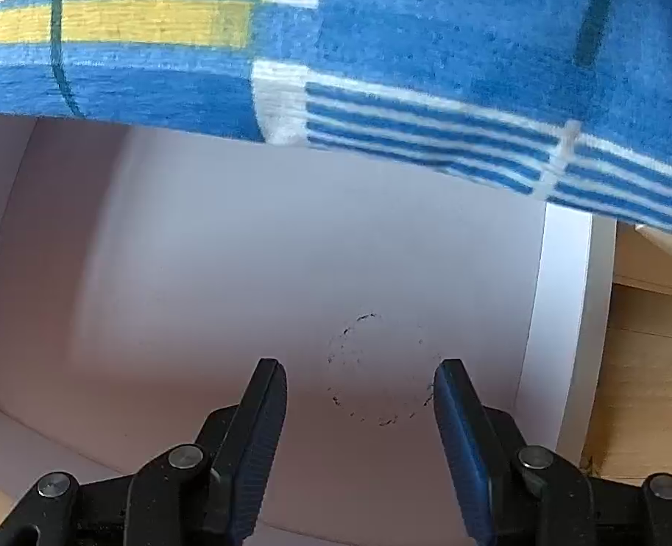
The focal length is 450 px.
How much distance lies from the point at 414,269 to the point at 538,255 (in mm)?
83

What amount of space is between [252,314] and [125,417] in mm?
120

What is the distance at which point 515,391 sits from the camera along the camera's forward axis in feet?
0.86

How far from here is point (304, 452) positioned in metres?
0.27

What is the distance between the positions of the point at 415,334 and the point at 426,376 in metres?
0.03

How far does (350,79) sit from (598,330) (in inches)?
7.82

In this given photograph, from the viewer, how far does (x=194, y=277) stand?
292 millimetres

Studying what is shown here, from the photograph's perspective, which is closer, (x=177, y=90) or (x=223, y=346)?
(x=177, y=90)

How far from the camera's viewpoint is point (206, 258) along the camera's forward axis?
0.29 meters

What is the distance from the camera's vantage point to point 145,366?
285 millimetres

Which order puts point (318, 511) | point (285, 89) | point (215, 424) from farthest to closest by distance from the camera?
point (318, 511)
point (215, 424)
point (285, 89)

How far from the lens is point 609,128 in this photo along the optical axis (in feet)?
0.17

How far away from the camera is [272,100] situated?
0.203 feet

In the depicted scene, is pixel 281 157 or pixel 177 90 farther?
pixel 281 157

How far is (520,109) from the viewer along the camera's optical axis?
5.3cm

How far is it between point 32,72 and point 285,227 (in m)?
0.23

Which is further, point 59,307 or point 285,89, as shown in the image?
point 59,307

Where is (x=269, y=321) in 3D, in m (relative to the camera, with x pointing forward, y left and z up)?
(0.284, 0.042, -0.031)

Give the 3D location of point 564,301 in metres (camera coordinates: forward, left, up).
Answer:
(0.224, -0.124, -0.017)

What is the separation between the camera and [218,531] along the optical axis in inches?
2.67

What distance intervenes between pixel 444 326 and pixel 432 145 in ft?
0.74

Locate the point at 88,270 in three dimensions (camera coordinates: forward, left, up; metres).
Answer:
(0.297, 0.182, 0.000)

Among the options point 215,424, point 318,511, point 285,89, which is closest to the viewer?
point 285,89
